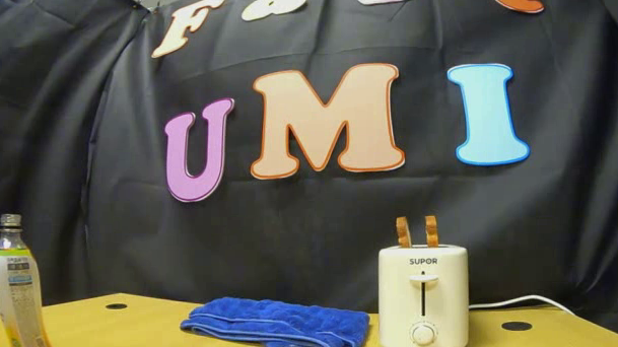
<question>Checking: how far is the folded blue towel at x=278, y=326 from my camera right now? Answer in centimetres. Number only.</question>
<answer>46.3</answer>
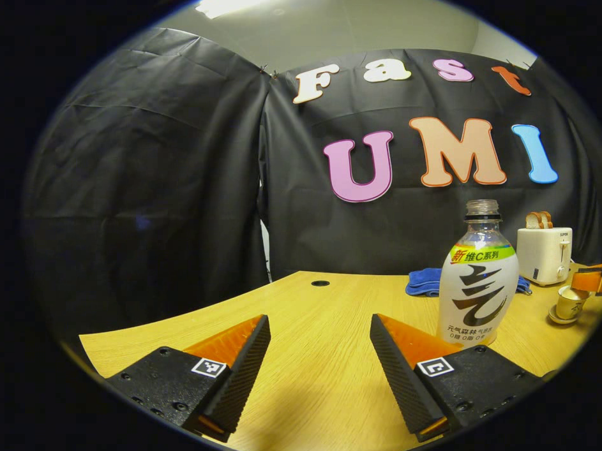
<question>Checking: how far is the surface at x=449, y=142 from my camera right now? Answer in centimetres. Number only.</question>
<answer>54.7</answer>
